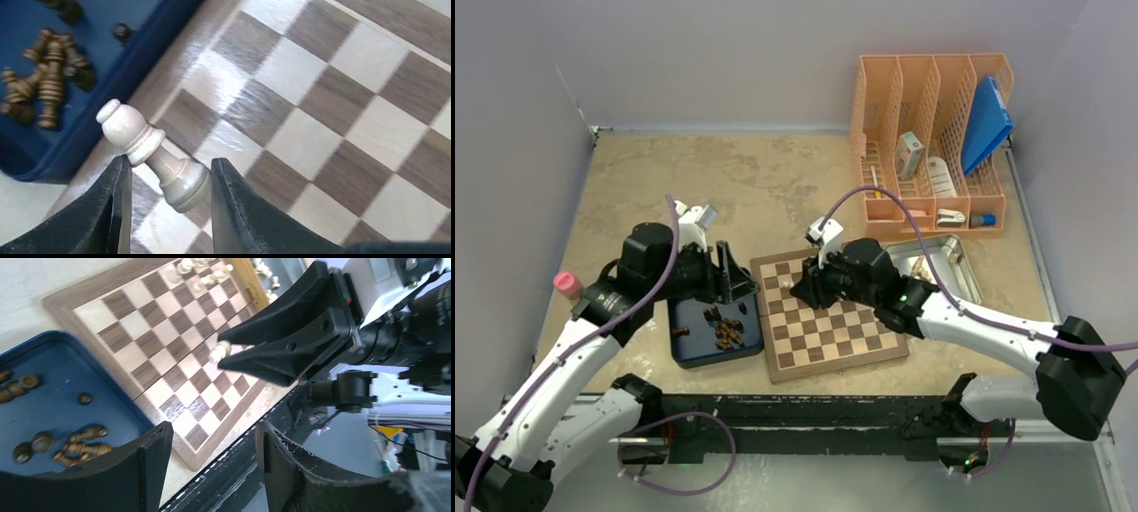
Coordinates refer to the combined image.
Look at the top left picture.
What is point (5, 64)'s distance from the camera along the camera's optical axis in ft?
1.055

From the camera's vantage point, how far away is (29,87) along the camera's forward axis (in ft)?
0.982

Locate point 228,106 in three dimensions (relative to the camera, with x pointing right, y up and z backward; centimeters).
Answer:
(0.1, 1.2, -26.0)

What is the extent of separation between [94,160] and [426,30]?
0.204 meters

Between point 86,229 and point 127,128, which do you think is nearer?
point 86,229

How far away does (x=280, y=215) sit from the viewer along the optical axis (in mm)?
97

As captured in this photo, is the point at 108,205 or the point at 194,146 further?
the point at 194,146

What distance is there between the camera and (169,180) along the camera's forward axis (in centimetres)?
14.1

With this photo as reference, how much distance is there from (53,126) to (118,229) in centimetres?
22.6

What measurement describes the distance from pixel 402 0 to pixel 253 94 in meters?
0.096

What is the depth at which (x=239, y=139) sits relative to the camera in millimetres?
256

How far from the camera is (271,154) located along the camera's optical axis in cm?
25.1

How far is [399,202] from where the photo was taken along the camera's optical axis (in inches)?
9.30

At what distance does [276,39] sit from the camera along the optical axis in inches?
10.30

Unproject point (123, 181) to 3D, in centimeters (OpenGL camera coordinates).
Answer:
(-2.8, -1.5, -11.7)

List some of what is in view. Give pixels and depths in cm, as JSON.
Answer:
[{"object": "pale chessman", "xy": [145, 139], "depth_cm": 14.4}, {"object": "chessboard", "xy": [359, 63], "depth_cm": 25.1}]

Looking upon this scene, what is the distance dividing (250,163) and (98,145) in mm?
96

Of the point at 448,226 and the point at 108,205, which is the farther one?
the point at 448,226
